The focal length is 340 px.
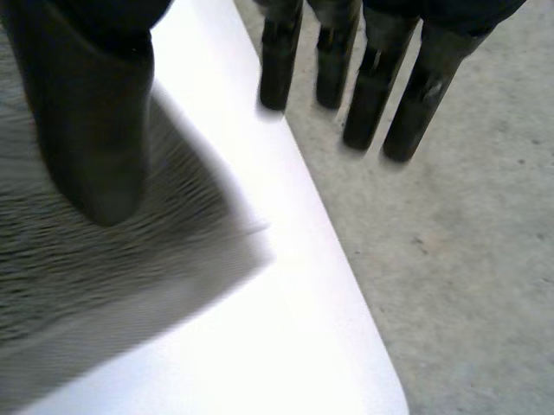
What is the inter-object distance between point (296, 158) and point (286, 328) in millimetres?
282

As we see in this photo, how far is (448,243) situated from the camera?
0.47m

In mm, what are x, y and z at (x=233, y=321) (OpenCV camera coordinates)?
(-27, 77, 226)

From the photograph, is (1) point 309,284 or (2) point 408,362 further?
(2) point 408,362

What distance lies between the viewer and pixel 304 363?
28.7 centimetres

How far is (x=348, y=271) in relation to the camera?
1.669 ft

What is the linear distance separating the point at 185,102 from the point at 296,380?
0.813 feet

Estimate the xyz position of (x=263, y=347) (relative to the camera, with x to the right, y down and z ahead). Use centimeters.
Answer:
(-0.7, 10.2, 24.4)

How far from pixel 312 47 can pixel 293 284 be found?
0.36 meters

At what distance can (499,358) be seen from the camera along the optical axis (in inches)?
18.51

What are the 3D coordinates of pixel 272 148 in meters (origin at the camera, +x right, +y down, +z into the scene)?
(-0.002, -0.072, 0.435)

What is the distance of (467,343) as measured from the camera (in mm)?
483

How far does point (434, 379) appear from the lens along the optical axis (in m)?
0.51

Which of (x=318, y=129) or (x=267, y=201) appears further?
(x=318, y=129)

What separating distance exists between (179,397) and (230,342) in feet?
0.17

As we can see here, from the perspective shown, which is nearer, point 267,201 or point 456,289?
point 267,201

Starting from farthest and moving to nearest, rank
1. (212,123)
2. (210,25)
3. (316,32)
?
1. (316,32)
2. (210,25)
3. (212,123)

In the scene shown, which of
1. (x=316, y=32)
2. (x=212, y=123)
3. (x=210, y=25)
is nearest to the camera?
(x=212, y=123)

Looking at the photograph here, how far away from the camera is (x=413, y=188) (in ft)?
1.59

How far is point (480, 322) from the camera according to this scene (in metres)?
0.47

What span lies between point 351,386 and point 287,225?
0.596 ft

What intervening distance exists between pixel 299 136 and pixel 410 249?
0.24m

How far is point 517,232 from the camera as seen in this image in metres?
0.44
